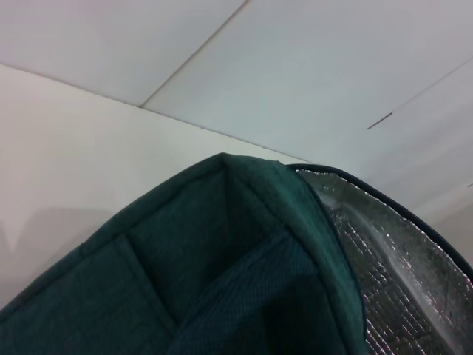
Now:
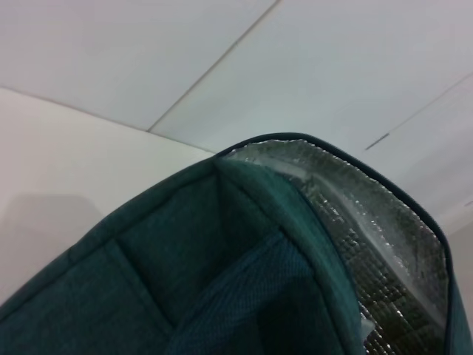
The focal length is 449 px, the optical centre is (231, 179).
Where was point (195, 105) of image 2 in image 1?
[189, 80]
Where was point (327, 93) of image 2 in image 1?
[328, 70]
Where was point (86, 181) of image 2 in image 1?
[72, 158]
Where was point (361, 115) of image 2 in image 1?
[364, 94]
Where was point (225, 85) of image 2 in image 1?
[220, 60]
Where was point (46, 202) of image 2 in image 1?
[30, 180]
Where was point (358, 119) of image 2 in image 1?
[360, 97]
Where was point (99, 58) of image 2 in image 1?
[86, 28]
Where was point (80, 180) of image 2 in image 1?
[66, 157]
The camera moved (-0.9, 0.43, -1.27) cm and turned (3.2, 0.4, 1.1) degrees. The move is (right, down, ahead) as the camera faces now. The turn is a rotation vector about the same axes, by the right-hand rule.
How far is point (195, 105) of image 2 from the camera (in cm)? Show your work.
Same point in image 1: (189, 80)
Lens distortion: small
With the camera's turn undone = (189, 80) rotated by (-3.2, -0.4, -1.1) degrees = (185, 107)
Disparity in x = 185 - 195 = -10 px
Pixels from centre = 185 - 231 = -46 px
Depth = (focal length × move right - pixels from centre × move ahead) / disparity = (449 × (-0.9) - (-46) × (-1.27)) / (-10) = (-404.1 - 58.42) / (-10) = -462.52 / (-10) = 46.3 cm
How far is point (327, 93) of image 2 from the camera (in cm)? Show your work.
Same point in image 1: (328, 70)
Lens distortion: small
With the camera's turn undone = (328, 70) rotated by (-3.2, -0.4, -1.1) degrees = (322, 95)
Disparity in x = 322 - 327 = -5 px, too small to triangulate
Depth by eye ≈ 53.1 cm
